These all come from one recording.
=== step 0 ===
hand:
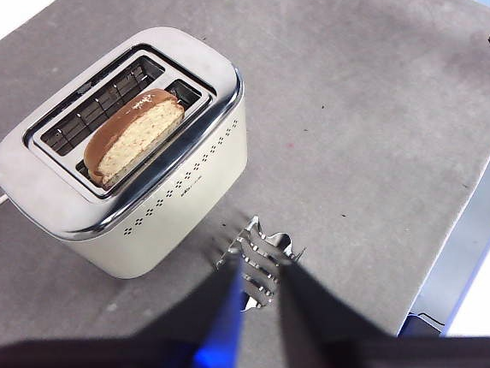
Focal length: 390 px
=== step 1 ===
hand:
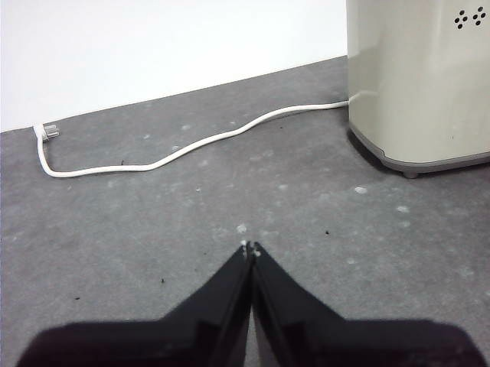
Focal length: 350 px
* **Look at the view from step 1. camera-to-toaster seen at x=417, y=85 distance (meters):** 0.291
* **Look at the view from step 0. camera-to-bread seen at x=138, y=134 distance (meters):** 0.352
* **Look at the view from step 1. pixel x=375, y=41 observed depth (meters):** 0.305
